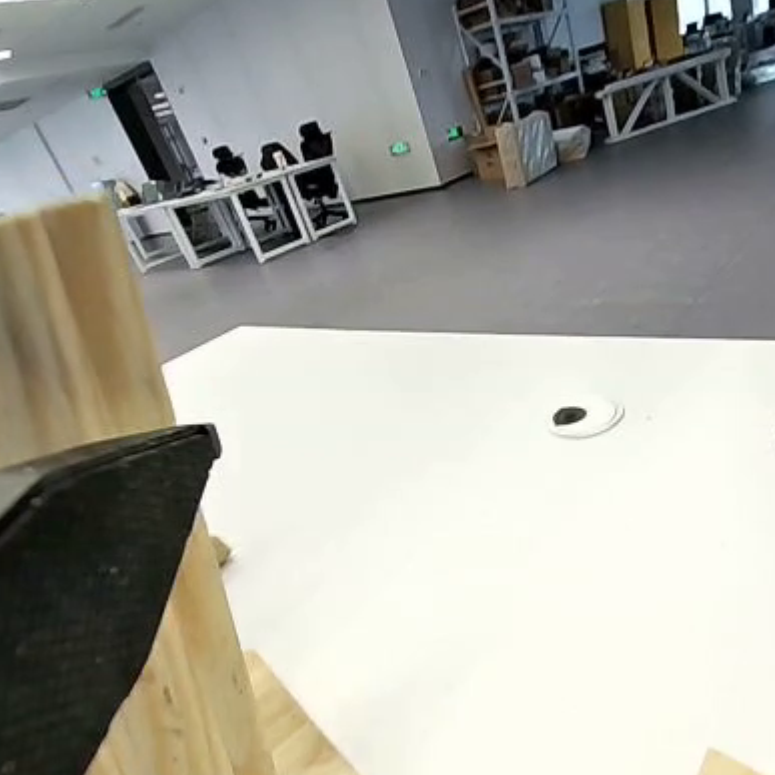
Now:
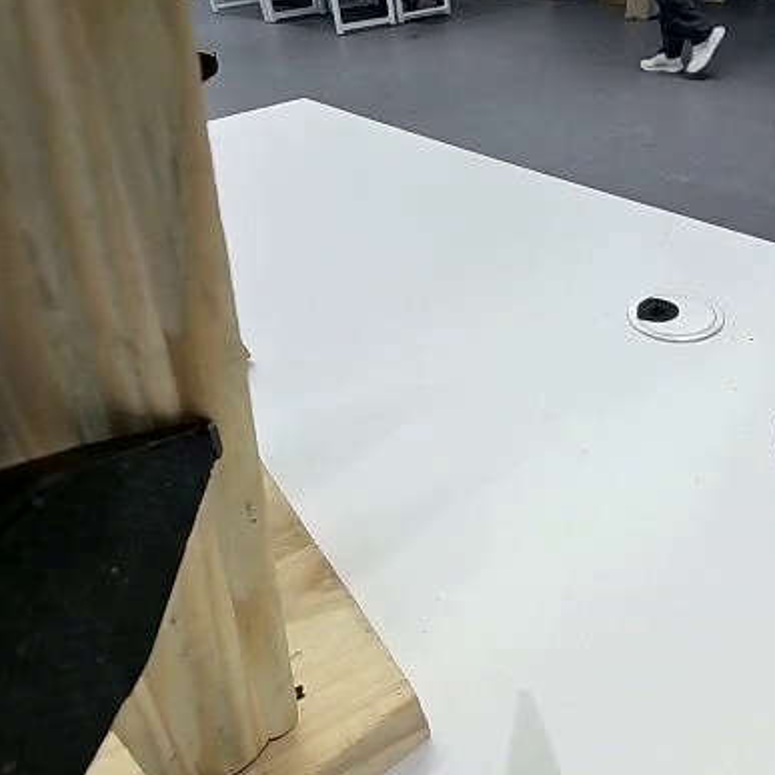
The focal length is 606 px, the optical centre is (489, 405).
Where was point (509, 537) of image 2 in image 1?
[486, 630]
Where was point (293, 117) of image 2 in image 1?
[235, 344]
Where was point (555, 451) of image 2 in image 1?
[510, 550]
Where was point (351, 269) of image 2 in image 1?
[310, 452]
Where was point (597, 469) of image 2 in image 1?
[547, 554]
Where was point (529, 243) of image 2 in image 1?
[456, 391]
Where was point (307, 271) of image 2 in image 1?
[272, 464]
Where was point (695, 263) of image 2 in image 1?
[592, 371]
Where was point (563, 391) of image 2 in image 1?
[507, 500]
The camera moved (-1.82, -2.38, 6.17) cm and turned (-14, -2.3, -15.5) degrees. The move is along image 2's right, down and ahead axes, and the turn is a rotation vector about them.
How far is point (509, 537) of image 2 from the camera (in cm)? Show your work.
In image 1: (486, 630)
Lens distortion: small
With the camera's turn undone = (486, 630) rotated by (14, 2.3, 15.5) degrees = (472, 469)
Parallax in y = 469 - 537 = -68 px
Pixels from centre = 469 - 405 = 64 px
Depth = (focal length * move down - pixels from centre * move ahead) / parallax = (606 * (-2.38) - 64 * 6.17) / (-68) = (-1442.28 - 394.88) / (-68) = -1837.16 / (-68) = 27.0 cm
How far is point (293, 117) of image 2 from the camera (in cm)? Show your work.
In image 1: (235, 344)
Lens distortion: small
With the camera's turn undone = (235, 344) rotated by (14, 2.3, 15.5) degrees = (294, 123)
Parallax in y = 123 - 117 = 6 px, too small to triangulate
Estimated depth ≈ 81.2 cm
